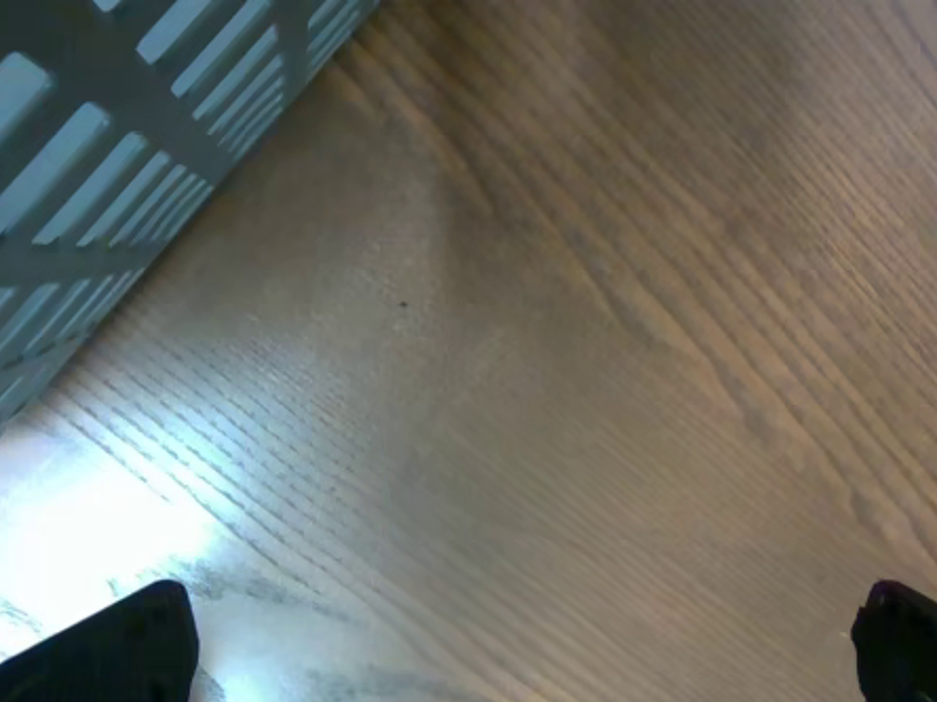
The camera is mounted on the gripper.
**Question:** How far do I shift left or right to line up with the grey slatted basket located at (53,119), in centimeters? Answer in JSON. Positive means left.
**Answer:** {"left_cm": 7.5}

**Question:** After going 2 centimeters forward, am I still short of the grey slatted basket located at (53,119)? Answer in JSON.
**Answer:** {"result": true}

